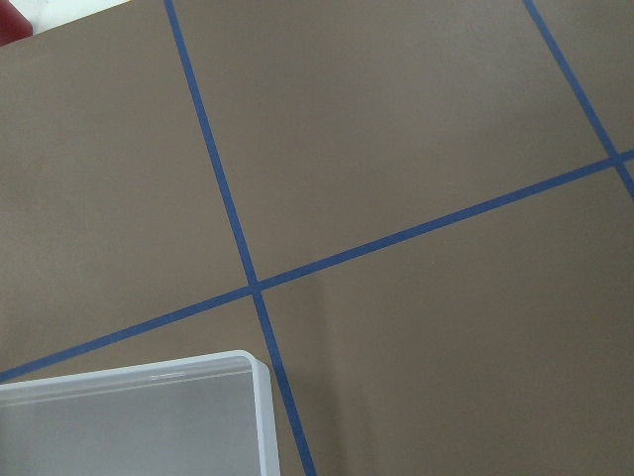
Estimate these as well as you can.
point [403, 41] observed depth: 53.6cm
depth to point [155, 143]: 53.1cm
measured depth of point [581, 112]: 49.7cm
true distance point [155, 143] to point [498, 29]: 41.7cm
point [498, 29] or point [582, 309] in front: point [582, 309]
point [177, 281] distance from lens: 48.8cm
range point [403, 41] to point [193, 384]: 44.3cm
range to point [193, 384]: 45.9cm
